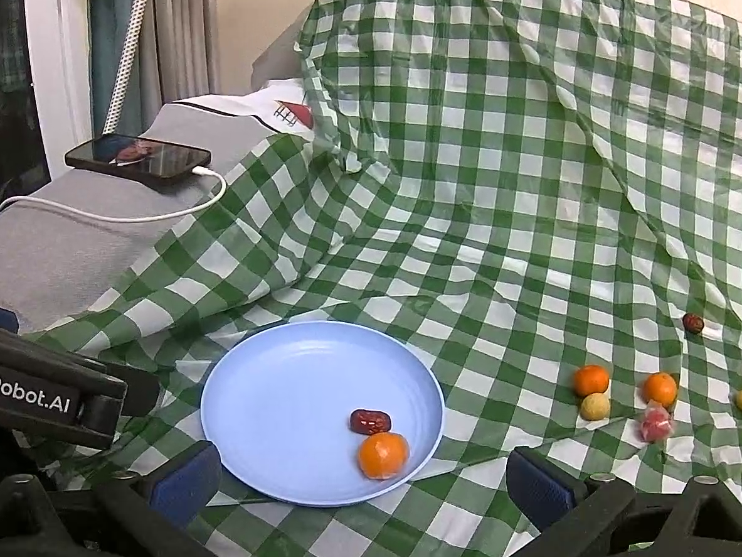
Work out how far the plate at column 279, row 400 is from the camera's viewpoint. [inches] Approximately 15.6in.
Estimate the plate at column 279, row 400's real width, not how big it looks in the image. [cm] That'd be about 19.7cm.
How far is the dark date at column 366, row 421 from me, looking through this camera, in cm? Close to 36.8cm.
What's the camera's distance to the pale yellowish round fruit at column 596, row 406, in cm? I'd say 39.4cm.
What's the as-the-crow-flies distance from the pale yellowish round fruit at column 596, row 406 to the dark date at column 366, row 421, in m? roughly 0.214m
